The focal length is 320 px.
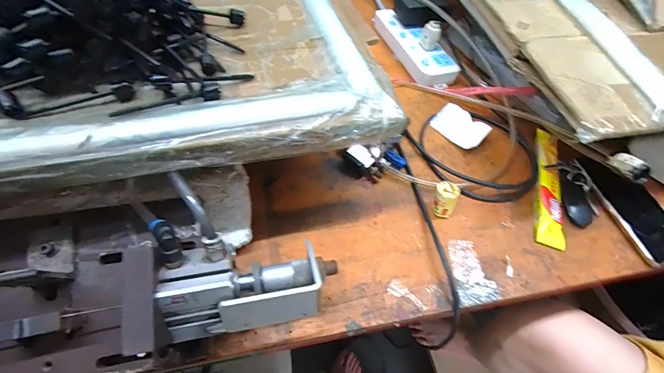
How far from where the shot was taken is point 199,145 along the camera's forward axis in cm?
25.7

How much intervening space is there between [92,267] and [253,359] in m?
0.351

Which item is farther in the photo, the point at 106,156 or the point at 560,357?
the point at 560,357

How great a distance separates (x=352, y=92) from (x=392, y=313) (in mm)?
222

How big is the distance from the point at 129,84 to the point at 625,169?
50.6cm

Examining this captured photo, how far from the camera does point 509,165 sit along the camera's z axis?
45.9 cm

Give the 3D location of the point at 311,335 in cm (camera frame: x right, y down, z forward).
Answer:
(-2.0, 14.4, 31.3)

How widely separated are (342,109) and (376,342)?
2.816 feet

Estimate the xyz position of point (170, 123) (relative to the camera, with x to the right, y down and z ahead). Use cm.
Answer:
(-12.8, -5.0, 25.7)

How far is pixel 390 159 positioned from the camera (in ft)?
1.395

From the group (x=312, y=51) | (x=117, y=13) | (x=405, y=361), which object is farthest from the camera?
(x=405, y=361)

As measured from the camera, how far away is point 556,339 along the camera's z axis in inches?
16.20

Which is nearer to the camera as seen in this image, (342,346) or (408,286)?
(408,286)

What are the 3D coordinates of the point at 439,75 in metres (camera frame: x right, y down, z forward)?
(0.177, -0.182, 0.534)

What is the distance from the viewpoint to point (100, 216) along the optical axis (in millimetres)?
305

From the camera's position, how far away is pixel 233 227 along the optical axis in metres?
0.341

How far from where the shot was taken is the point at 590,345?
0.399m

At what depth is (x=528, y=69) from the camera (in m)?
0.403

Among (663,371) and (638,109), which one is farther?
(663,371)

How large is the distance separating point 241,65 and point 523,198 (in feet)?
1.257

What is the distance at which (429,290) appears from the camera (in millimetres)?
348

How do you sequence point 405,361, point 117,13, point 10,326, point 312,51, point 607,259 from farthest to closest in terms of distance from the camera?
point 405,361 > point 607,259 > point 312,51 > point 117,13 > point 10,326

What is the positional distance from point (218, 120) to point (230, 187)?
0.098 m
